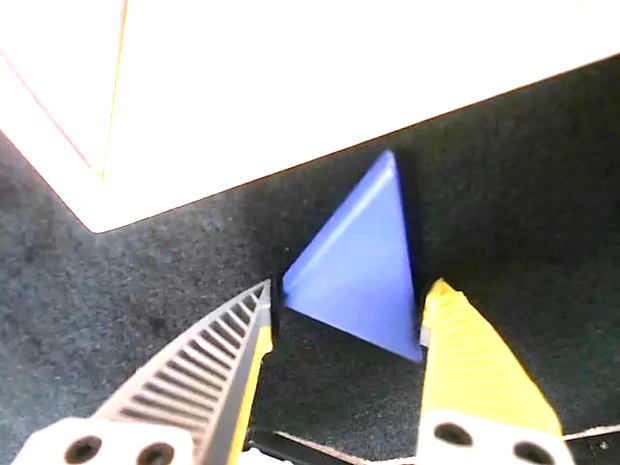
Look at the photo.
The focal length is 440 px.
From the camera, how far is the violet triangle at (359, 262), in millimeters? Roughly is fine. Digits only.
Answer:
105
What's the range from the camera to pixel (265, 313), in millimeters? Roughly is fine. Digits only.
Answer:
109
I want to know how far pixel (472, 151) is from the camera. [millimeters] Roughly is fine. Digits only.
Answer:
93
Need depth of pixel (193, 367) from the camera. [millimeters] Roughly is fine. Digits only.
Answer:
91
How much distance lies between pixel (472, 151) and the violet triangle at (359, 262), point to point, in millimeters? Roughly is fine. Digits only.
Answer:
35
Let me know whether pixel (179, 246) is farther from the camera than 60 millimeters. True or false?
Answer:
true
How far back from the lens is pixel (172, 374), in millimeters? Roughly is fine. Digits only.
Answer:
89
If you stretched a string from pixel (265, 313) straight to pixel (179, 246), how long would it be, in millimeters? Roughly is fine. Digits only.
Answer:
28
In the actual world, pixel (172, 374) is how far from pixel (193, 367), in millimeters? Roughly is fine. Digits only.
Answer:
4
